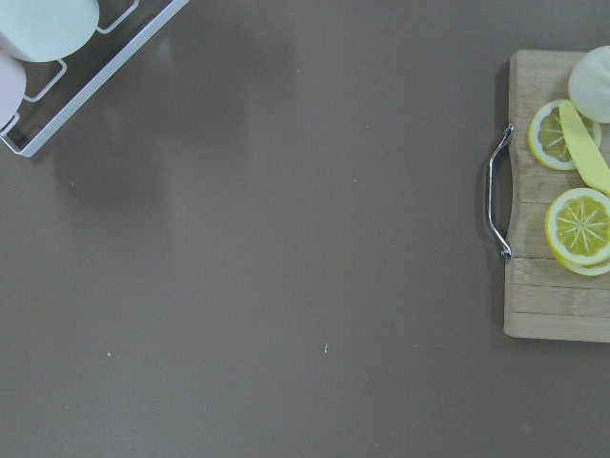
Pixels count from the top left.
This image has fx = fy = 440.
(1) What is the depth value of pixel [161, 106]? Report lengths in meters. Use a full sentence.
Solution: Pixel [161, 106] is at a depth of 0.394 meters.
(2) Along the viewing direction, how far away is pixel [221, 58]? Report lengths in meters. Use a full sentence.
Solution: Relative to the camera, pixel [221, 58] sits at a depth of 0.395 meters.
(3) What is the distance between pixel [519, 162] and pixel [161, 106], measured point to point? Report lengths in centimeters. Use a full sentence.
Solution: The real-world distance between pixel [519, 162] and pixel [161, 106] is approximately 31.1 centimeters.
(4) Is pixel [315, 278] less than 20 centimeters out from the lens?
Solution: no
